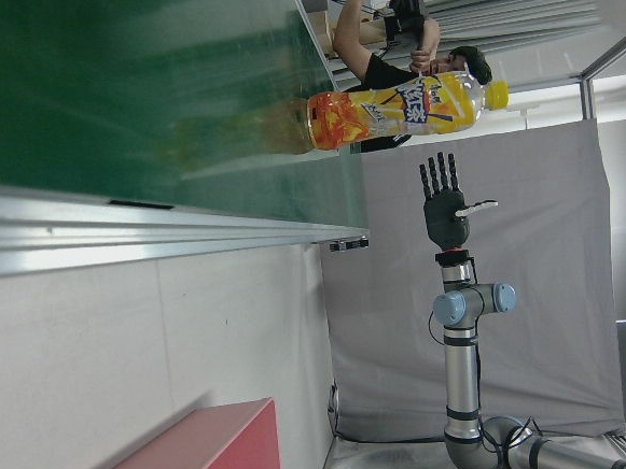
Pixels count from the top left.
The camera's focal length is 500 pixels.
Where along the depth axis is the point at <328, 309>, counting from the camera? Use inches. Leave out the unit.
69.1
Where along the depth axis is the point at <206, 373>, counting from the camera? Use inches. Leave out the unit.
27.5
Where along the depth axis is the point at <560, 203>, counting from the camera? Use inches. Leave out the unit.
63.1
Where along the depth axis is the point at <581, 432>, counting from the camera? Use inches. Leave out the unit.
62.9
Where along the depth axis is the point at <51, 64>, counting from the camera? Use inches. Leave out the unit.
5.3
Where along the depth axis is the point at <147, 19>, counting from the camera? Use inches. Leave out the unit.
7.5
